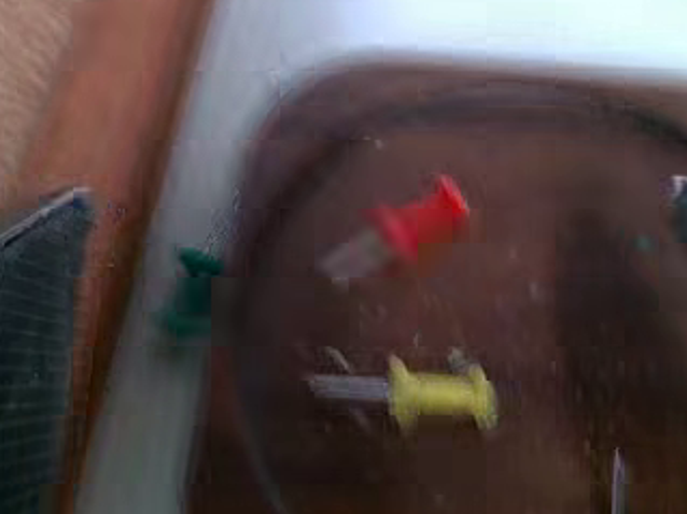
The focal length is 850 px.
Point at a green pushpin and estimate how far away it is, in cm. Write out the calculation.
Location: (186, 319)
Edges: (181, 336), (202, 253)
Size in the image = sqrt((202 - 181)**2 + (336 - 253)**2) = 86 px
True size ~ 1.2 cm
Depth = focal length * true size / size in the image = 850 * 1.2 / 86 = 11.9 cm
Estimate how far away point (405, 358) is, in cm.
11.4
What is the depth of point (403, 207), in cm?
12.4
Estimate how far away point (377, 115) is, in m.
0.131
